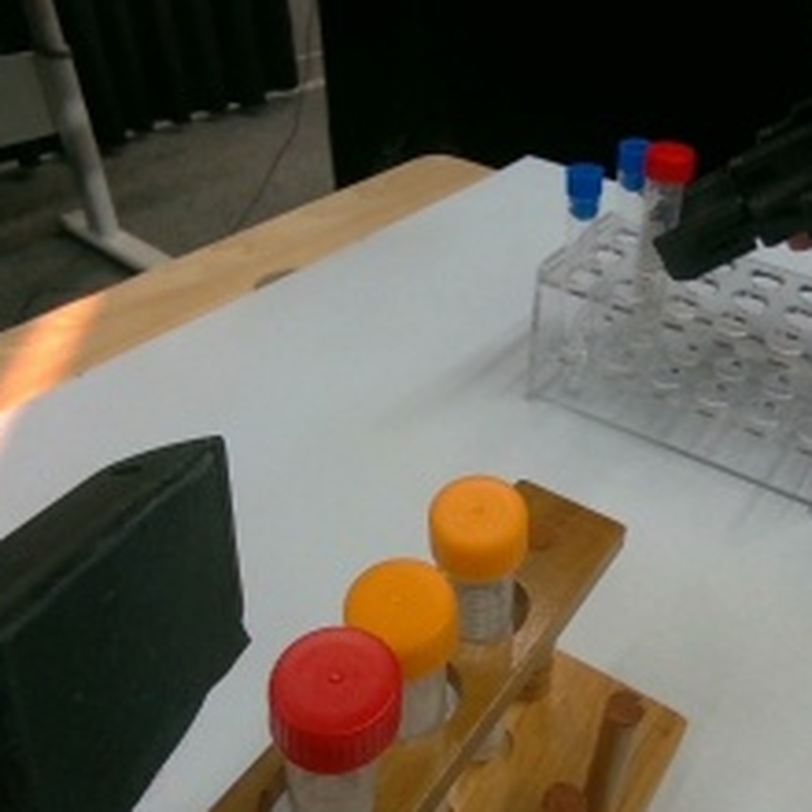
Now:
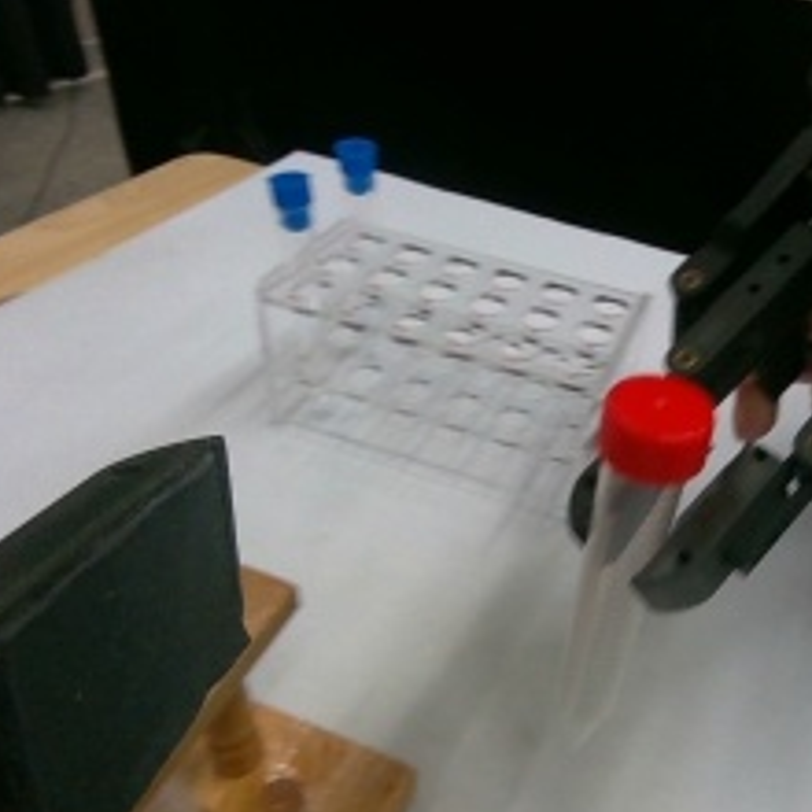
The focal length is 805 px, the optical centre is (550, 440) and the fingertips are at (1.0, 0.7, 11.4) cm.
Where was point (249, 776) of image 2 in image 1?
[538, 703]
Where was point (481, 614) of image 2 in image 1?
[730, 589]
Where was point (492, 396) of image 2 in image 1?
[747, 387]
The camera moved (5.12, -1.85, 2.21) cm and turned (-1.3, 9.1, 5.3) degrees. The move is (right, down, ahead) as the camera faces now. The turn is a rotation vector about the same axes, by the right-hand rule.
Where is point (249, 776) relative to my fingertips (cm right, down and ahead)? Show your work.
Match in image 1: (538, 703)
Lens distortion: small
Corrected for the turn = (538, 703) rotated by (1.3, -9.1, -5.3) degrees = (433, 692)
Shift in x = 433 - 249 = 184 px
Pixels from centre = 433 - 550 = -117 px
Depth = (focal length * move right - pixels from centre * move ahead) / shift = (805 * 5.12 - (-117) * 2.21) / 184 = (4121.6 - (-258.57)) / 184 = 4380.17 / 184 = 23.8 cm
Right of the camera = (x - centre x) * depth / focal length = (249 - 550) * 23.8 / 805 = -8.9 cm
Down from the camera = (y - centre y) * depth / focal length = (776 - 440) * 23.8 / 805 = 9.9 cm
From the fingertips = (right, down, depth) - fingertips = (-8.9, 9.9, 23.8) - (1.0, 0.7, 11.4) = (-9.9, 9.2, 12.4) cm
Between the fingers? no
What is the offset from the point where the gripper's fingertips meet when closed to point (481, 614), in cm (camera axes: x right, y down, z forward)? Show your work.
Match in image 1: (730, 589)
Lens distortion: small
Corrected for the turn = (730, 589) rotated by (1.3, -9.1, -5.3) degrees = (611, 556)
Shift in x = 611 - 481 = 130 px
Pixels from centre = 611 - 550 = 61 px
Depth = (focal length * move right - pixels from centre * move ahead) / shift = (805 * 5.12 - 61 * 2.21) / 130 = (4121.6 - 134.81) / 130 = 3986.79 / 130 = 30.7 cm
Right of the camera = (x - centre x) * depth / focal length = (481 - 550) * 30.7 / 805 = -2.6 cm
Down from the camera = (y - centre y) * depth / focal length = (614 - 440) * 30.7 / 805 = 6.6 cm
From the fingertips = (right, down, depth) - fingertips = (-2.6, 6.6, 30.7) - (1.0, 0.7, 11.4) = (-3.6, 5.9, 19.3) cm
Between the fingers? no
